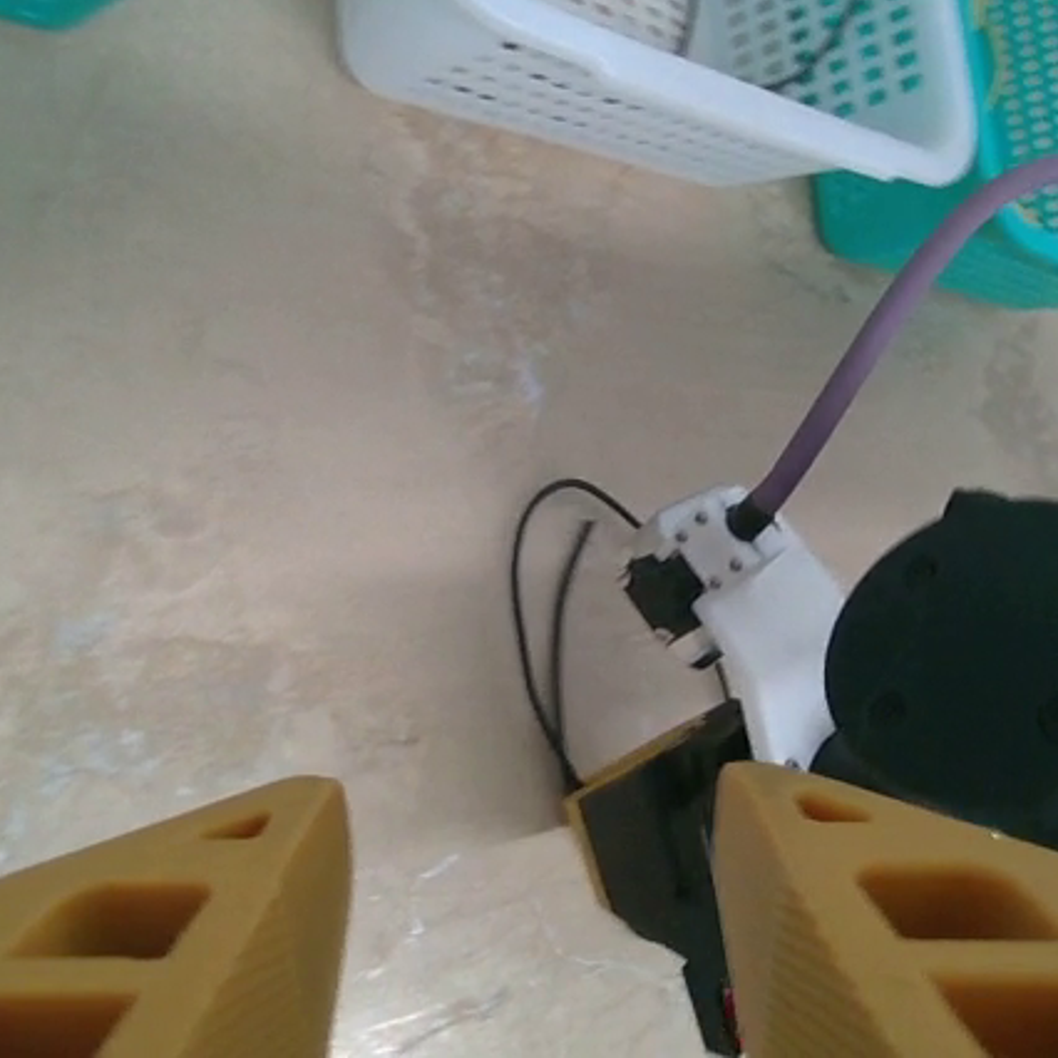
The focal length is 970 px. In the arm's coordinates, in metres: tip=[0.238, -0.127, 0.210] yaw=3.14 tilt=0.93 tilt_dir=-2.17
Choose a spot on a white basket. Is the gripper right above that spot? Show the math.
White basket: at (502, 26)
Where the gripper would land: (56, 754)
Offset right in the image ≈ 0.058 m
Offset up in the image ≈ 0.176 m
Image right, in the arm's axes = (cos(yaw), sin(yaw)) = (cos(3.14), sin(3.14)) = (-1.000, 0.002)
Image up, in the arm's axes = (-sin(yaw), cos(yaw)) = (-0.002, -1.000)
Move = offset right · image right + offset up · image up = 0.058 · (-1.000, 0.002) + 0.176 · (-0.002, -1.000) = (-0.058, -0.176) m
Target = tip + move = (0.238, -0.127) + (-0.058, -0.176) = (0.180, -0.303) m
Length of the move = √((-0.058)² + (-0.176)²) = 0.185 m
Lined up (within 0.02 m)? 0.185 ≥ 0.02, so no
